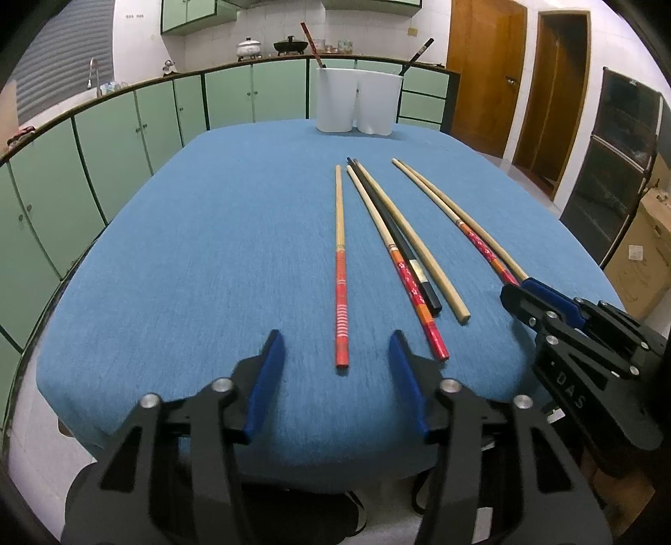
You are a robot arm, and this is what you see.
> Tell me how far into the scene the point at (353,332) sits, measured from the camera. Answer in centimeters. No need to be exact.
13cm or so.
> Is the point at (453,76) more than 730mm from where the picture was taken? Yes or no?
Yes.
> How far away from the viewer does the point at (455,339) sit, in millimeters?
Roughly 129mm from the viewpoint.
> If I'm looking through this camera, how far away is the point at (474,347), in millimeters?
125mm from the camera.
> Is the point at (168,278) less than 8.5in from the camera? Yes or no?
Yes.
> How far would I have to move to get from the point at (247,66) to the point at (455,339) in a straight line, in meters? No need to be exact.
It's about 2.35m.
